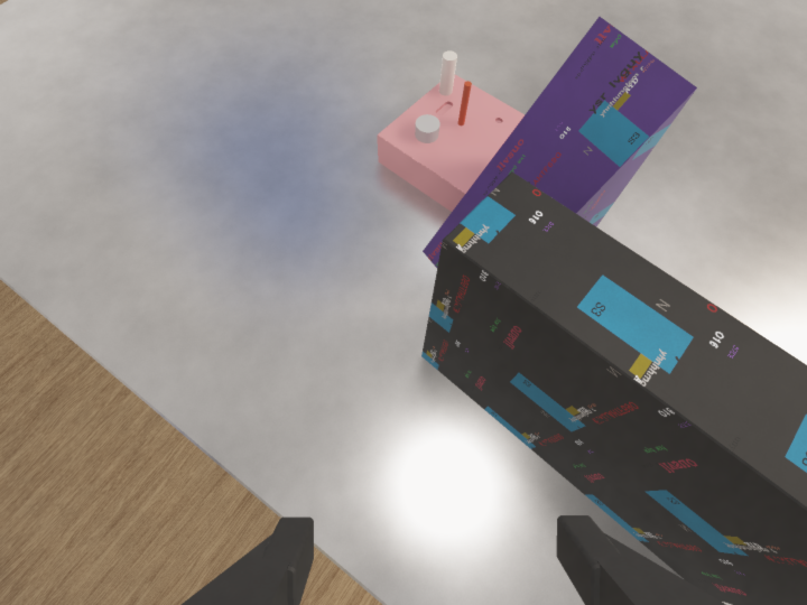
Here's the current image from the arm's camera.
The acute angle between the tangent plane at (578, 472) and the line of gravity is 0 degrees.
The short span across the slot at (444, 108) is 0.009 m.
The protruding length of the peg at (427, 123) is 0.014 m.
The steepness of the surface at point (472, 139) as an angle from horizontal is 0 degrees.
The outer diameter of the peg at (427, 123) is 0.023 m.
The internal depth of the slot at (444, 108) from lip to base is 0.004 m.
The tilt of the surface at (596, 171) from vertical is 38 degrees.
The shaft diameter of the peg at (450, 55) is 0.014 m.
